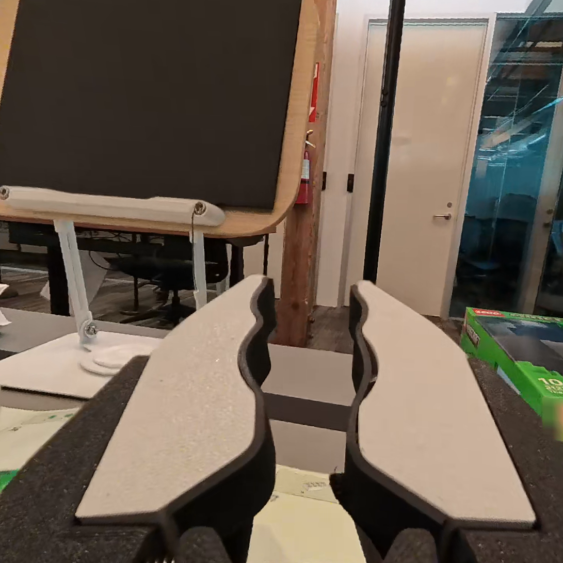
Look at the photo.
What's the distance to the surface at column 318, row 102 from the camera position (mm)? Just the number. 2626
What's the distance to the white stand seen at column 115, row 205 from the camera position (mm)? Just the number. 379
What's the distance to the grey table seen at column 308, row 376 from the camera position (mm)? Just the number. 436
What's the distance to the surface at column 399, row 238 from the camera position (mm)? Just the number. 3680
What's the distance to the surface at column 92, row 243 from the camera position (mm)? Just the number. 1953
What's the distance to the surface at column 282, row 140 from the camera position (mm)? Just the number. 369
